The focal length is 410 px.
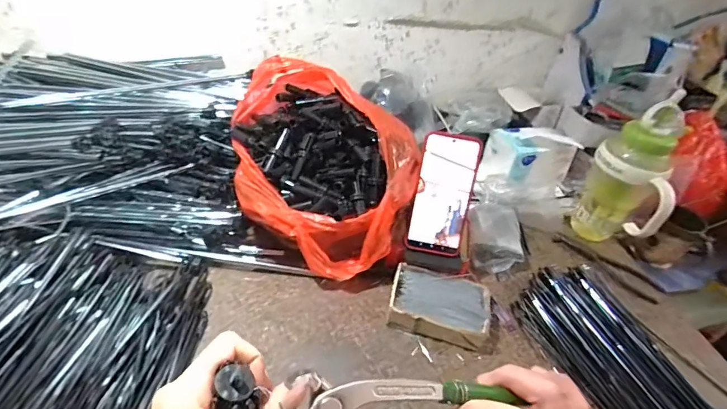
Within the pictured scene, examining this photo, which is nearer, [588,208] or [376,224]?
[376,224]

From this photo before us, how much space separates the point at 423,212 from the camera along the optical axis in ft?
1.85

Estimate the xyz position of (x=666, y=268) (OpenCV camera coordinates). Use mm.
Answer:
(575, 121, 774)

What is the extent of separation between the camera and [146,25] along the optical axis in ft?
2.36

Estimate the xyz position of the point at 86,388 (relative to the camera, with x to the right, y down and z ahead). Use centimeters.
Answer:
(-27.3, 18.1, 40.2)

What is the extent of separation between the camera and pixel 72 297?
449mm

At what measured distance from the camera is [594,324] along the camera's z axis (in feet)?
1.85

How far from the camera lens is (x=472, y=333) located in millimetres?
510

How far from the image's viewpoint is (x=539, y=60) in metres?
0.91

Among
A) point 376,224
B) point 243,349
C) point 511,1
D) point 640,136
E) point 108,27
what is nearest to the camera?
point 243,349

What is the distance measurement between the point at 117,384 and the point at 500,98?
2.759ft

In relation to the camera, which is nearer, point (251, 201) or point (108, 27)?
point (251, 201)

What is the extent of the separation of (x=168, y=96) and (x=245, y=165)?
237mm

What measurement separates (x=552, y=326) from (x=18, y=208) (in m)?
0.72

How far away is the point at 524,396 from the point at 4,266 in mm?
529

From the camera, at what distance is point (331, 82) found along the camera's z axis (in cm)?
59.9

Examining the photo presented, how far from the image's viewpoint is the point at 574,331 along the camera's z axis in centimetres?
54.9

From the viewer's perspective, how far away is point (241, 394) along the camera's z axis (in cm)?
20.8

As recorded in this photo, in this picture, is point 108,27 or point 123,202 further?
point 108,27

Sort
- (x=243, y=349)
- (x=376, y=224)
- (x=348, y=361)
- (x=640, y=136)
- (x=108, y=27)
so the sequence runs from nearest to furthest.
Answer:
(x=243, y=349) → (x=348, y=361) → (x=376, y=224) → (x=640, y=136) → (x=108, y=27)

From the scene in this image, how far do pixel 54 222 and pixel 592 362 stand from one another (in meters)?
0.73

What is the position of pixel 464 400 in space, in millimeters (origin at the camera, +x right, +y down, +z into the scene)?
(60, 117, 242)

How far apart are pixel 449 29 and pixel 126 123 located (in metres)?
0.62
